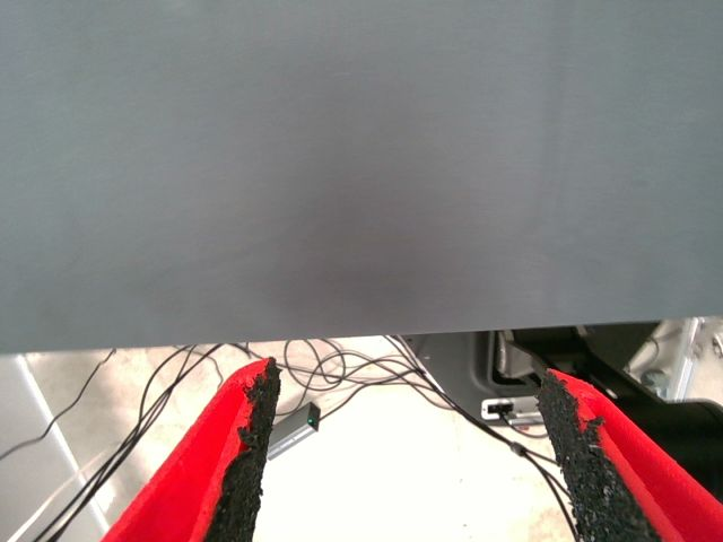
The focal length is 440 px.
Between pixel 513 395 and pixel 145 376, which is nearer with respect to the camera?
pixel 513 395

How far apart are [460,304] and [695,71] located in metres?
0.15

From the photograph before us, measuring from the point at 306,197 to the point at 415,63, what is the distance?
7.8cm

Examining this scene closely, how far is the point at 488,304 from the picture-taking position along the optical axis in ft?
0.80

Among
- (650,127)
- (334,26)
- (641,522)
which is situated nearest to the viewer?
(641,522)

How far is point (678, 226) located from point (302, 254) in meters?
0.20

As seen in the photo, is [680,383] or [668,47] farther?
[680,383]

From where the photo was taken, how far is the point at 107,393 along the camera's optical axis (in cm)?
118.5

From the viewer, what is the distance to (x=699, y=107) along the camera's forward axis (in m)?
0.20

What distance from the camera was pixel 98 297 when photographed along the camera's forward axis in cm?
23.3

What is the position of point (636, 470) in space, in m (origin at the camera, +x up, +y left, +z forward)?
(-0.031, -0.043, 0.070)

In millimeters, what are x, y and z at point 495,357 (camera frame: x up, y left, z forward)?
(-168, -258, 900)

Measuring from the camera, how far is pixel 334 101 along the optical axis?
0.20 meters

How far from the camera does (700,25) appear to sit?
19.0 centimetres

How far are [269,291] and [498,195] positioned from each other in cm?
12.9

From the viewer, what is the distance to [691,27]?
19.0 cm

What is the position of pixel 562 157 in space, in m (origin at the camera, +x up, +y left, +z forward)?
(0.057, -0.094, 0.212)

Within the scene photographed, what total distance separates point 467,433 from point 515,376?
1.596 feet

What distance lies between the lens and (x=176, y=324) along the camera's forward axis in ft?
0.79

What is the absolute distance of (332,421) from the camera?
1252 mm

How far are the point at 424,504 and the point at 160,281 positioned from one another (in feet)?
4.60

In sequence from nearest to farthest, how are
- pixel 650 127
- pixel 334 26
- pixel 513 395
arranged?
pixel 334 26, pixel 650 127, pixel 513 395
